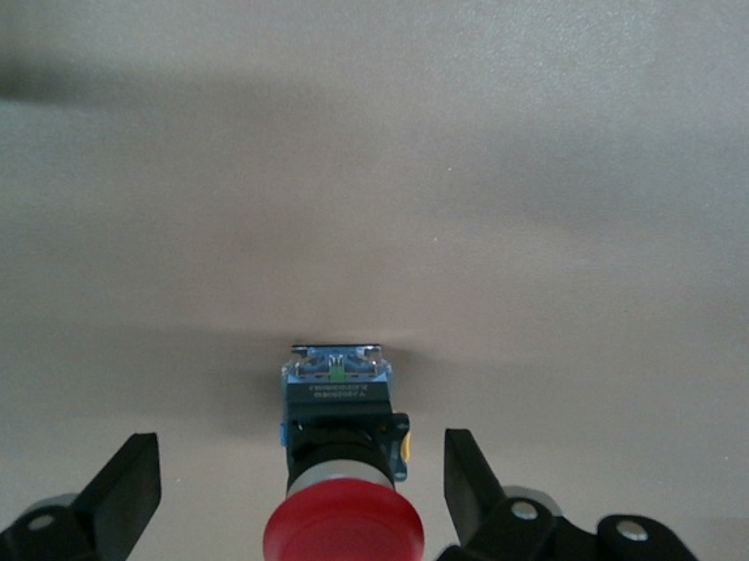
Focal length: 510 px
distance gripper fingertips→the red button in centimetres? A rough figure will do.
5 centimetres.
